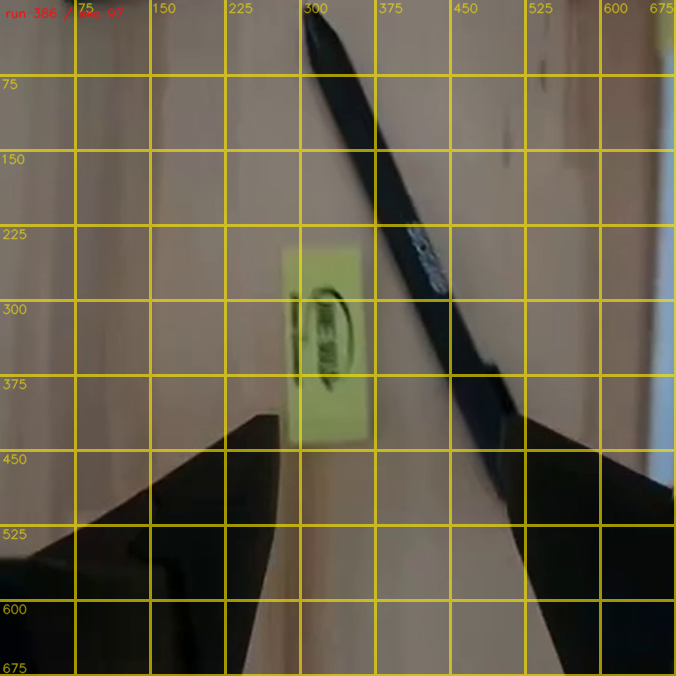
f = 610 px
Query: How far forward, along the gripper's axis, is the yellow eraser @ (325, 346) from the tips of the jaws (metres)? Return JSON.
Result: {"estimate_m": 0.049}
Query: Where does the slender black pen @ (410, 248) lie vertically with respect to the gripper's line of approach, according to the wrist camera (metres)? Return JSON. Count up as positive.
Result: {"up_m": 0.025}
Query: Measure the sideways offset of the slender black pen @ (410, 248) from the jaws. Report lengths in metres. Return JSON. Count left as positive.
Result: {"left_m": -0.006}
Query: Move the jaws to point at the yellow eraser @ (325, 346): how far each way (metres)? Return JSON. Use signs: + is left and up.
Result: {"left_m": 0.015, "up_m": 0.002}
